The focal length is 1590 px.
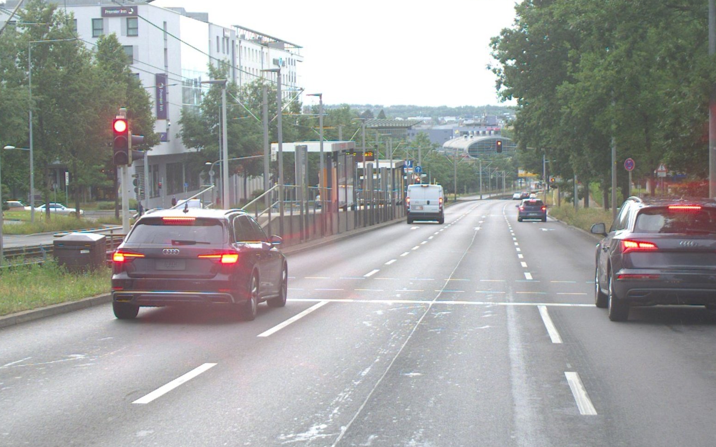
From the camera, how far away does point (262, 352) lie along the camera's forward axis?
1595 centimetres

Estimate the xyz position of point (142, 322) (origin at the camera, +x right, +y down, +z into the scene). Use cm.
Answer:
(-265, 121, 1953)

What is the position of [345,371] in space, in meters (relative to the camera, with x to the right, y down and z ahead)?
(-0.11, 1.32, 14.17)

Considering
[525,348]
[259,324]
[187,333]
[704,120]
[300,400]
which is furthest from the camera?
[704,120]

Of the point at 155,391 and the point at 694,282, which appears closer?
the point at 155,391

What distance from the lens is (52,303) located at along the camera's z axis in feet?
69.4

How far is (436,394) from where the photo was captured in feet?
41.5

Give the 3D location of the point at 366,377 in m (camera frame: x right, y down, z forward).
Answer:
(0.08, 1.34, 13.92)

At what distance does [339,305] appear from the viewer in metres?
23.7

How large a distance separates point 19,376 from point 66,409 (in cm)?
250

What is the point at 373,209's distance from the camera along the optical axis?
238ft

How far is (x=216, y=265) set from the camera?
19304mm

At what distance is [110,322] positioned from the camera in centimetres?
1951

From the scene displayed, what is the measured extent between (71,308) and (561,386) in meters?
9.22

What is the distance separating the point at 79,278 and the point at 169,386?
12796 mm

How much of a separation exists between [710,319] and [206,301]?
706 centimetres

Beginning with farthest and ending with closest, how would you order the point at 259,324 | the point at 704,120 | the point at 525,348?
the point at 704,120, the point at 259,324, the point at 525,348

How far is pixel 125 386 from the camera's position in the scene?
42.6 feet

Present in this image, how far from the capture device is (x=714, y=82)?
32.9 m

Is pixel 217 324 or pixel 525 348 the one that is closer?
pixel 525 348

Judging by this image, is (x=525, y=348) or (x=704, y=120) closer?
(x=525, y=348)

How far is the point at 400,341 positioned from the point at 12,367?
195 inches

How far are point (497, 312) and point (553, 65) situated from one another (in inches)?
1695
